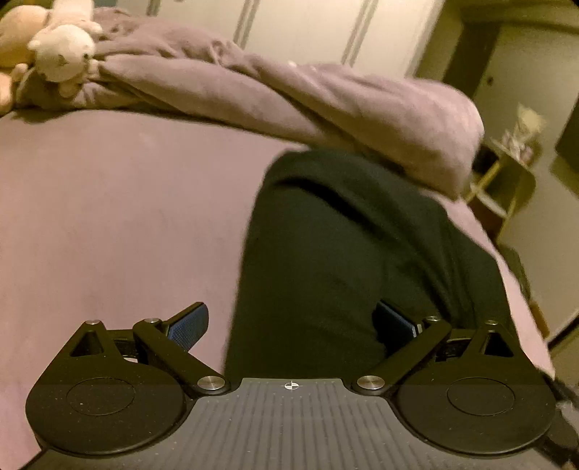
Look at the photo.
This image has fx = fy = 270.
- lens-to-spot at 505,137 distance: 1.3 m
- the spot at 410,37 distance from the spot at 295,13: 0.8 m
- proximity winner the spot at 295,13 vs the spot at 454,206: the spot at 454,206
